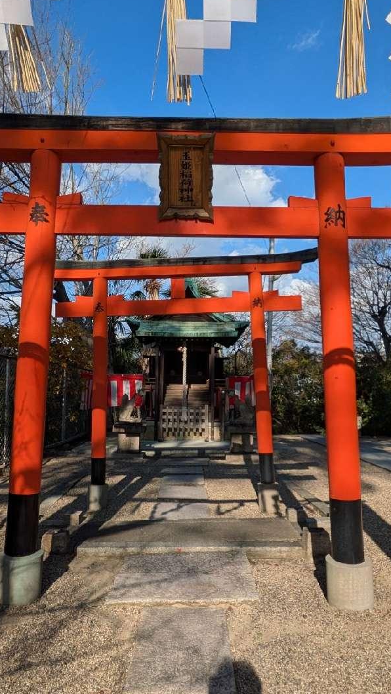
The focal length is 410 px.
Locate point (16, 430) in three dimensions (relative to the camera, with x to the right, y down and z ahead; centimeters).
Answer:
(-150, 70, 340)

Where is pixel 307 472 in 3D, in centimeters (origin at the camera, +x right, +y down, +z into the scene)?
(238, 267, 860)

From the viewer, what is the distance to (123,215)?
3795mm

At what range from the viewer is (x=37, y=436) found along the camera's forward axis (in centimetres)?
343

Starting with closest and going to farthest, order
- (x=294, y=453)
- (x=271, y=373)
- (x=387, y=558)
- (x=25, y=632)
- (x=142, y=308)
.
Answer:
(x=25, y=632)
(x=387, y=558)
(x=142, y=308)
(x=294, y=453)
(x=271, y=373)

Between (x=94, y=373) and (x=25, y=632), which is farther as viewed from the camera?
(x=94, y=373)

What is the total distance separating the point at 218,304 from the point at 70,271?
287 centimetres

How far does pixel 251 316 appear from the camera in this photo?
672cm

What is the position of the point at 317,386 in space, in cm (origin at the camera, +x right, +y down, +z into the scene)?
(527, 172, 1760)

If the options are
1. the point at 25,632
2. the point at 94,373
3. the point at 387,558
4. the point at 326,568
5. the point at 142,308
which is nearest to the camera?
the point at 25,632

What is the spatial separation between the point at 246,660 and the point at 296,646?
0.37 m

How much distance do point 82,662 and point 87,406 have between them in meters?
9.63

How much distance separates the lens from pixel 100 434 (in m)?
6.01

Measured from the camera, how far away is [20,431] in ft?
11.1

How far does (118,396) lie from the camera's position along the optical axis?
973 centimetres

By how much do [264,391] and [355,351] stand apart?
14.8m

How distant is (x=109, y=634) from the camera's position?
8.99ft

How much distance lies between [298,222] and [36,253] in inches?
93.4

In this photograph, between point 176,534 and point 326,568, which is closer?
point 326,568

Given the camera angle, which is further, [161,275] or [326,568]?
[161,275]

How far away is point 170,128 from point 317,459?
884 cm

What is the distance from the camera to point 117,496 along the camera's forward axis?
6565 millimetres

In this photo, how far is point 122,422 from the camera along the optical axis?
10.4 meters
